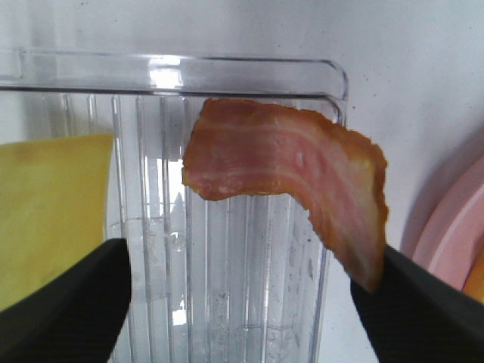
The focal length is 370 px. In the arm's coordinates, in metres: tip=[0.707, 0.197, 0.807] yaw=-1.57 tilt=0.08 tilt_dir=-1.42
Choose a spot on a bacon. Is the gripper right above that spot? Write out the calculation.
Bacon: pixel (251, 147)
Spot straight below the gripper: (227, 183)
Offset right in the picture ~ 0.011 m
Offset up in the picture ~ 0.019 m
Picture right, in the arm's axes = (cos(yaw), sin(yaw)) = (cos(-1.57), sin(-1.57)) = (0.001, -1.000)
Picture up, in the arm's axes = (-sin(yaw), cos(yaw)) = (1.000, 0.001)
Move = offset right * picture right + offset up * picture up = 0.011 * (0.001, -1.000) + 0.019 * (1.000, 0.001) = (0.019, -0.011) m
New position = tip + move = (0.707, 0.197) + (0.019, -0.011) = (0.726, 0.186) m
Distance to move = sqrt(0.019**2 + (-0.011)**2) = 0.022 m
Lined up (within 0.02 m)? 0.022 >= 0.02, so no
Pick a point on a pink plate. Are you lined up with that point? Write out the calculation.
Pink plate: pixel (449, 245)
Spot straight below the gripper: (227, 183)
Offset right in the picture ~ 0.123 m
Offset up in the picture ~ -0.038 m
Picture right, in the arm's axes = (cos(yaw), sin(yaw)) = (cos(-1.57), sin(-1.57)) = (0.001, -1.000)
Picture up, in the arm's axes = (-sin(yaw), cos(yaw)) = (1.000, 0.001)
Move = offset right * picture right + offset up * picture up = 0.123 * (0.001, -1.000) + (-0.038) * (1.000, 0.001) = (-0.038, -0.123) m
New position = tip + move = (0.707, 0.197) + (-0.038, -0.123) = (0.669, 0.074) m
Distance to move = sqrt((-0.038)**2 + (-0.123)**2) = 0.129 m
Lined up (within 0.02 m)? 0.129 >= 0.02, so no
